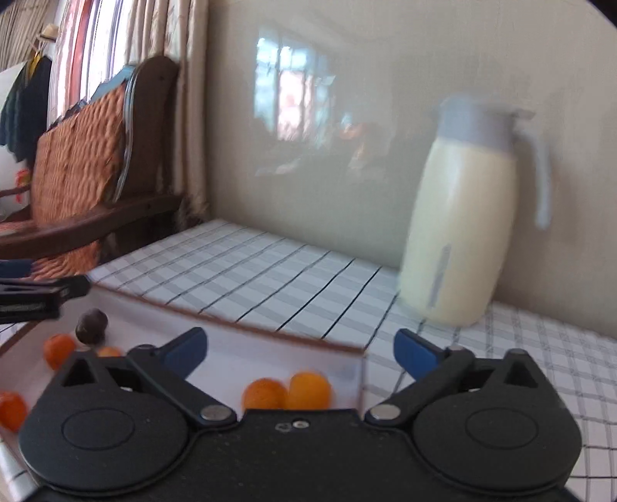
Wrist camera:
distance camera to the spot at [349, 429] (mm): 53
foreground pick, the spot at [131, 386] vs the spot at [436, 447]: spot at [436, 447]
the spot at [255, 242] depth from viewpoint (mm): 523
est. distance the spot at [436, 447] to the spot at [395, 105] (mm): 458
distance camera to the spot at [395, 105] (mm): 385
